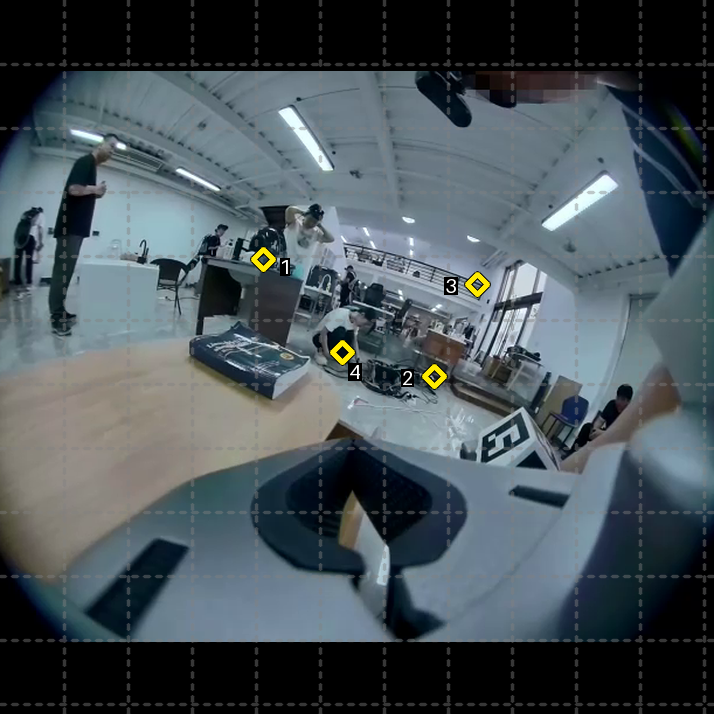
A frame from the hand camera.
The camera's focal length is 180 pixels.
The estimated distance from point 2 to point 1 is 2.7 m.
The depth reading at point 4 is 2.1 m.
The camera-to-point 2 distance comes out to 2.7 m.
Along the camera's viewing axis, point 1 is 1.0 m out.
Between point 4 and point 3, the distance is 4.9 m.
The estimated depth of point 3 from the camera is 4.4 m.
